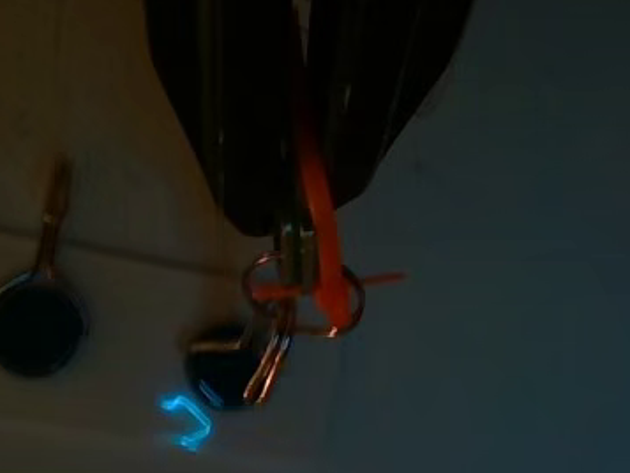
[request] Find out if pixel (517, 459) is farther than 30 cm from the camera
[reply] No
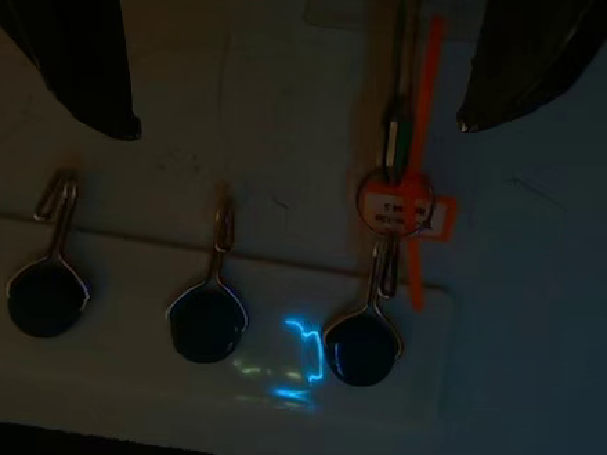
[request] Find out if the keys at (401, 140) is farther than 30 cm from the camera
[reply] No
